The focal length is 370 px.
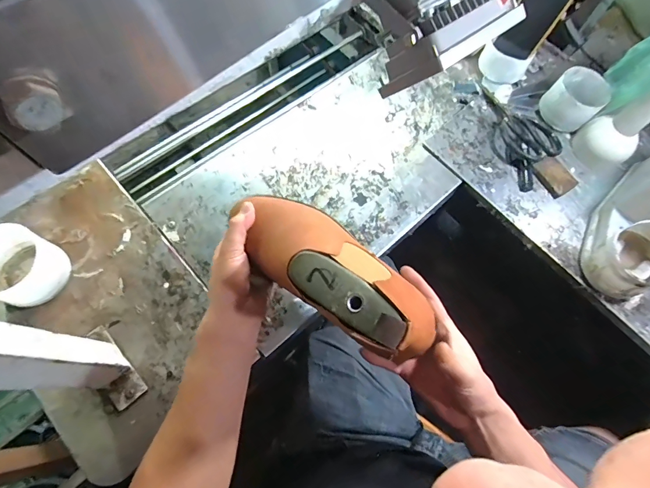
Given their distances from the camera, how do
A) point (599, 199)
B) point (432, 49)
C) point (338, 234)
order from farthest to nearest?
point (599, 199), point (338, 234), point (432, 49)

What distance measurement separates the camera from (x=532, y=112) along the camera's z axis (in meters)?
0.666

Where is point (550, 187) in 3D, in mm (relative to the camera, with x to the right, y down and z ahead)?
(379, -95, 609)

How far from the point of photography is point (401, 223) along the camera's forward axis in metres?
0.583

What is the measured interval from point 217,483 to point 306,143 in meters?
0.488

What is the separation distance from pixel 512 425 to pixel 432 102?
0.538m

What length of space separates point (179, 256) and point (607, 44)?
37.57 inches

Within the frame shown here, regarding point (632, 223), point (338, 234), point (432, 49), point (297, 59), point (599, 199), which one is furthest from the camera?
point (297, 59)

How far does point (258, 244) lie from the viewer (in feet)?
1.393

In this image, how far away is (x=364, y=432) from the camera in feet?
1.895

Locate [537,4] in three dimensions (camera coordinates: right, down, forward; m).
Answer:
(0.363, -0.406, 0.618)

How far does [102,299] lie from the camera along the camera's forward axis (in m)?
0.522

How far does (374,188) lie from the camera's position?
1.985ft

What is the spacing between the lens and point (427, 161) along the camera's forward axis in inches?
24.68

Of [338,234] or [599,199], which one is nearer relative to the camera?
[338,234]

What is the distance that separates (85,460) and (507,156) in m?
0.740

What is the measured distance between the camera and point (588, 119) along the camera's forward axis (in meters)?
0.619

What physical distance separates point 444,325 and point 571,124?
18.70 inches

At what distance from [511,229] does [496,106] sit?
23.1 cm

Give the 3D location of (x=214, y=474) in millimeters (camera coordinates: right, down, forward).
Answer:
(-115, 241, 394)

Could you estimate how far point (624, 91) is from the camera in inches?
24.30

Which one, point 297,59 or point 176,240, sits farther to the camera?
point 297,59
